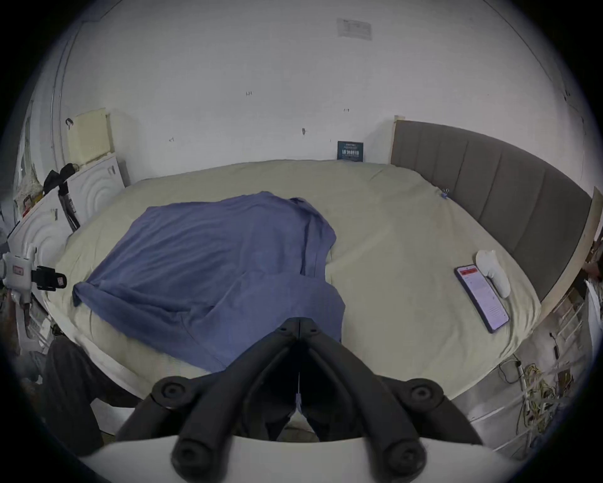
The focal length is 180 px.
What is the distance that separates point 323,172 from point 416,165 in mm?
474

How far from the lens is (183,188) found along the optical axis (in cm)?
69.2

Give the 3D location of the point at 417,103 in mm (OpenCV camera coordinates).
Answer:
(798, -946, 805)

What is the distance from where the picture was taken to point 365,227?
391mm

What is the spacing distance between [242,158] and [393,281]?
1.160 m

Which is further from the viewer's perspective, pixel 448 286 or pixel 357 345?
pixel 448 286

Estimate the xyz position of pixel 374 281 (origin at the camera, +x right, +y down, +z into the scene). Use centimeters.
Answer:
(12.2, 6.6, 27.8)

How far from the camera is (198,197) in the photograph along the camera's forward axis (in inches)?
22.45

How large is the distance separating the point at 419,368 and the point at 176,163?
1.611 m

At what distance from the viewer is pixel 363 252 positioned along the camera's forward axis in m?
0.330

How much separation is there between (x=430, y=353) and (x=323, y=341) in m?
0.217

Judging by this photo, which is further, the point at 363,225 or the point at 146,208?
the point at 146,208

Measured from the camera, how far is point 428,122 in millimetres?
870

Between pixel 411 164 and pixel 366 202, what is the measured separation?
0.547m

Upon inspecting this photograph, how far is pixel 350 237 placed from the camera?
36.5cm

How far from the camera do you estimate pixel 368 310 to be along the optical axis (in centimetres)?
23.8

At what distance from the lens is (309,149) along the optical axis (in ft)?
3.486

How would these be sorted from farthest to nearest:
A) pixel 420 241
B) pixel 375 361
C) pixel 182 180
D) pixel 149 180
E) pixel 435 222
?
pixel 149 180 → pixel 182 180 → pixel 435 222 → pixel 420 241 → pixel 375 361

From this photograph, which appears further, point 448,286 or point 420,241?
point 420,241

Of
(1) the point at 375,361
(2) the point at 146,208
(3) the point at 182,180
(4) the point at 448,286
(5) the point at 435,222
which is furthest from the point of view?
(3) the point at 182,180

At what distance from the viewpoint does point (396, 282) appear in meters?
0.272

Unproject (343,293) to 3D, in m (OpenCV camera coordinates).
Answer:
(0.065, 0.079, 0.263)

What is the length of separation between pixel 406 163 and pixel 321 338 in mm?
1031
